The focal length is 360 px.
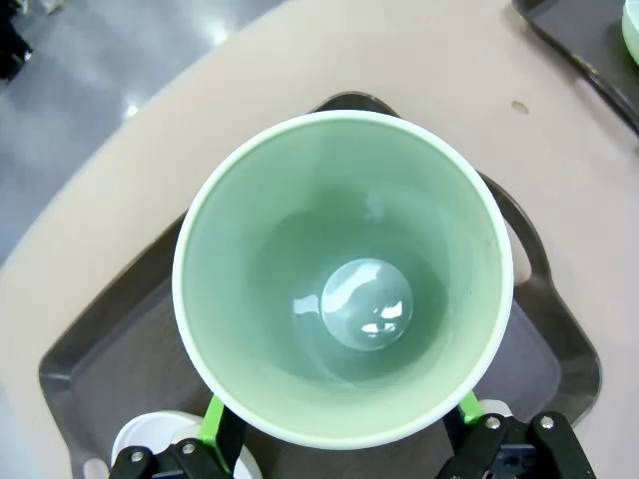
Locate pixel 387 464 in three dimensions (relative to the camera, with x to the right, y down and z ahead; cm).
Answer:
(5.3, 15.5, 22.2)

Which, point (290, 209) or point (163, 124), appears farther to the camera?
point (163, 124)

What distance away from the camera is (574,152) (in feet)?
0.85

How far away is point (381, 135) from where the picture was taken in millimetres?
97

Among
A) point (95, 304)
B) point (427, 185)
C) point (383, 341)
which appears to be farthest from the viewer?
point (95, 304)

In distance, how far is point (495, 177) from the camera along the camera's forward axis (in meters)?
0.26

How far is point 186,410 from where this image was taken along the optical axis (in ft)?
0.78

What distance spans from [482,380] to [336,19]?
337 millimetres

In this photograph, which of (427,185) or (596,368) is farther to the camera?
(596,368)

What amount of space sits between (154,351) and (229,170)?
20.7 centimetres

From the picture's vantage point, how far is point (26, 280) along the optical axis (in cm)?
27.1

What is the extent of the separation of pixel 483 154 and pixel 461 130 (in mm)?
27

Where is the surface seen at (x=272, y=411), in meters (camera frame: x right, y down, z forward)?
(-0.011, 0.044, 0.089)

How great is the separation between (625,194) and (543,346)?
17.5 cm

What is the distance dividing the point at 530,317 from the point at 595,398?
9.9 centimetres

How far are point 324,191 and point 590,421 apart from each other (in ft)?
0.97

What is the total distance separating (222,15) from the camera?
4.521 feet

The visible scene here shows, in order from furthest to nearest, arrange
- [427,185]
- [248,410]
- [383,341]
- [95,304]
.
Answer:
[95,304]
[383,341]
[427,185]
[248,410]

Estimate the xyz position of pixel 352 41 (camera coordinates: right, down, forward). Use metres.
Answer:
(0.036, -0.188, 0.293)

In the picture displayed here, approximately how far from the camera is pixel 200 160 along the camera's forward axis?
278 millimetres

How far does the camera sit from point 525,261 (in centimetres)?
24.2

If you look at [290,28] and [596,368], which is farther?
[290,28]

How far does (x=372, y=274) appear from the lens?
0.18 meters
